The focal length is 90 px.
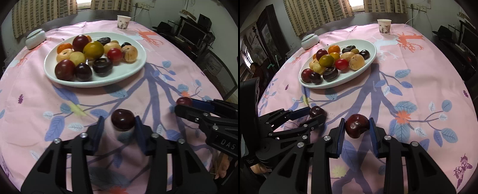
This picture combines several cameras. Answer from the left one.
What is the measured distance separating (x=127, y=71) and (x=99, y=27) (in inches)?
16.44

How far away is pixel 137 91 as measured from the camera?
0.553ft

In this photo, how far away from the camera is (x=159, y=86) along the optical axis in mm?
181

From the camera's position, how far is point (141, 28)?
0.44 metres

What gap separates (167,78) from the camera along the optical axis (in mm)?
203

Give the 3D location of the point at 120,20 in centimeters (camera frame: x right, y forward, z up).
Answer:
(0.5, 35.2, 37.5)

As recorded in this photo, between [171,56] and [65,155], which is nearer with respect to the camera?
[65,155]

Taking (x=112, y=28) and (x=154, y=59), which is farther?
(x=112, y=28)

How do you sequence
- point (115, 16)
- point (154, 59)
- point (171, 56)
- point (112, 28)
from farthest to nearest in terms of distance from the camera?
point (115, 16), point (112, 28), point (171, 56), point (154, 59)

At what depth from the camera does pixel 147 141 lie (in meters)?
0.07

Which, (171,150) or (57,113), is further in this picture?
(57,113)

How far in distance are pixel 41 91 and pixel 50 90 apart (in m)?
0.03

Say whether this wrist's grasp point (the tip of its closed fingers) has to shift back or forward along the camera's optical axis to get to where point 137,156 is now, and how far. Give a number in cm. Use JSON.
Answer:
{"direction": "back", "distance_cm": 3.0}

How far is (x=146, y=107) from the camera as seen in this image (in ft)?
0.49

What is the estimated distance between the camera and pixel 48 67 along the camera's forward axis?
0.500 feet

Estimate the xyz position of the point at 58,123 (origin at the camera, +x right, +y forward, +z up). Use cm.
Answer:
(-9.3, 11.5, -4.4)

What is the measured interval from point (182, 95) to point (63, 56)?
0.28 meters

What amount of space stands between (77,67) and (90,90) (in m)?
0.05

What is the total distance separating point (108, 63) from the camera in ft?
0.54

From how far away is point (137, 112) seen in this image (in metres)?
0.14

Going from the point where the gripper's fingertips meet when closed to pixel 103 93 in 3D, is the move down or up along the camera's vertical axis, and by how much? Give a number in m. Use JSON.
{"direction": "up", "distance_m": 0.036}

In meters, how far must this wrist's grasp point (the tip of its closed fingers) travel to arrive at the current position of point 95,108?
0.04

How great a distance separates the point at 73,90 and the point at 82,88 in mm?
18

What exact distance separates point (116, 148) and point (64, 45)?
0.842ft

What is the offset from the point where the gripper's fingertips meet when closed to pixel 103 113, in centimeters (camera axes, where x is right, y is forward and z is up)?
(-2.4, 0.6, 0.6)

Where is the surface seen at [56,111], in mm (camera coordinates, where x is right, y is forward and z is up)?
(-103, 125, -27)

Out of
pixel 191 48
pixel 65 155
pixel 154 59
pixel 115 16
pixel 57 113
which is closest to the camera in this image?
pixel 65 155
